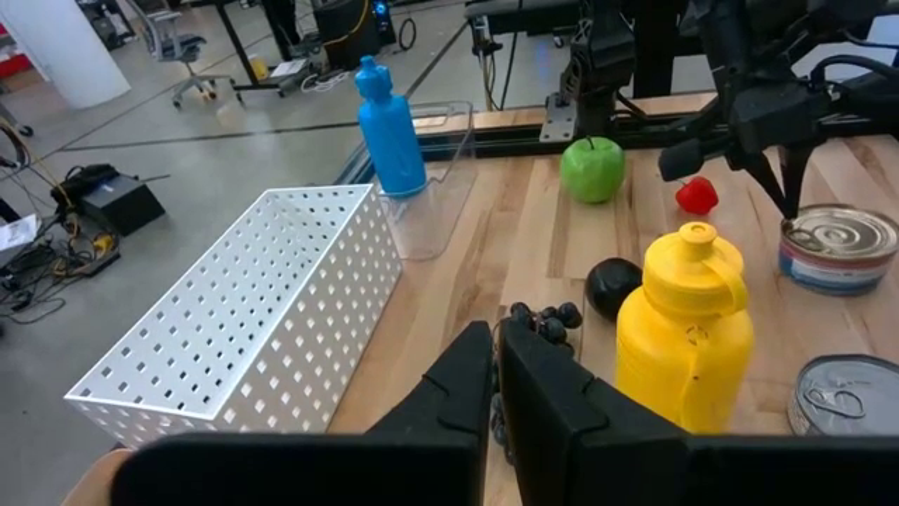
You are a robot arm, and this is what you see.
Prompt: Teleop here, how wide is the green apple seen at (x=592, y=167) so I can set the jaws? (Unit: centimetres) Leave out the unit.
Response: 7.5

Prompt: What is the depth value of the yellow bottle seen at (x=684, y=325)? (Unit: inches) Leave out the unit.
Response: 9.4

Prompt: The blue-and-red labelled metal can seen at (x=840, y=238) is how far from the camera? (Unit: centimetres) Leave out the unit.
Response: 40.4

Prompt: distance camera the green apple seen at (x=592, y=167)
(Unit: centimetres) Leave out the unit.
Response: 54.9

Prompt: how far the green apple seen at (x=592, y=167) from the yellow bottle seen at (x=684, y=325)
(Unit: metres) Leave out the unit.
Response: 0.345

